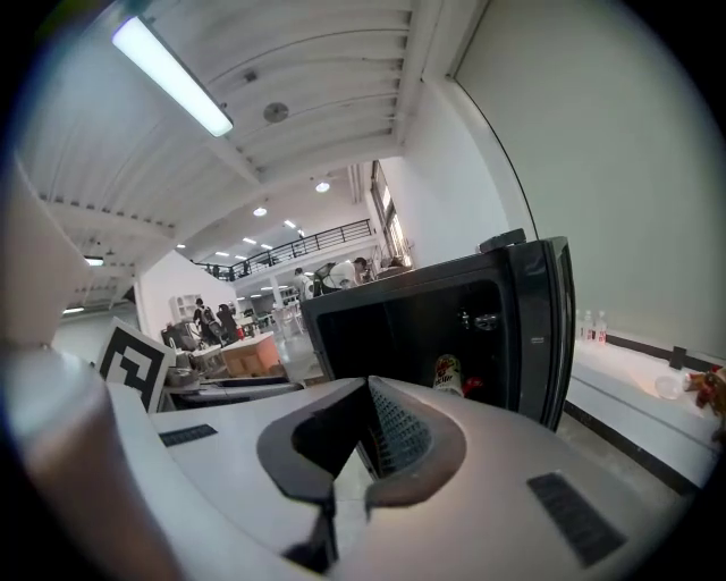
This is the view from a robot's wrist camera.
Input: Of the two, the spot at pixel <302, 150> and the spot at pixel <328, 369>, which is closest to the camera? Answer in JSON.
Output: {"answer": "spot at pixel <328, 369>"}
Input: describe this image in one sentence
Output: A fisheye view from a gripper in a large white indoor space, with the jaws facing an open black box-like appliance that has a can inside.
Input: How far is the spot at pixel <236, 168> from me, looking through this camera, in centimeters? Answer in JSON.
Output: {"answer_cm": 160.0}
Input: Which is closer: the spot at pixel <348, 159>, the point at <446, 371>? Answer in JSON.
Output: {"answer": "point at <446, 371>"}
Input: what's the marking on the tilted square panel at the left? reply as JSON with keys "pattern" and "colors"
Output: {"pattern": "blocky fiducial-style marker", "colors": ["black", "white"]}
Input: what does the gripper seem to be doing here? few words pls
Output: Reaching toward an open black appliance
